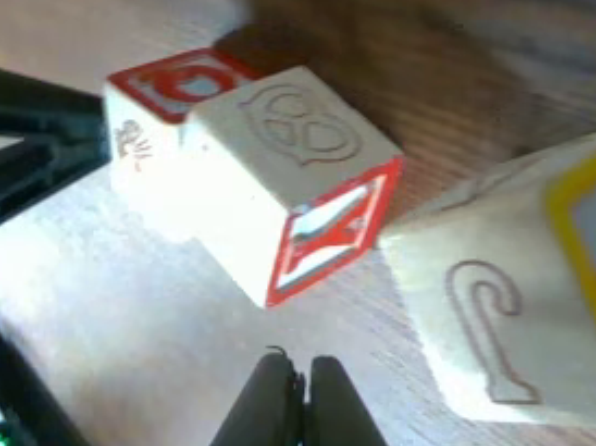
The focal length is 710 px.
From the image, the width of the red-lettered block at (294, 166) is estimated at 0.04 m.
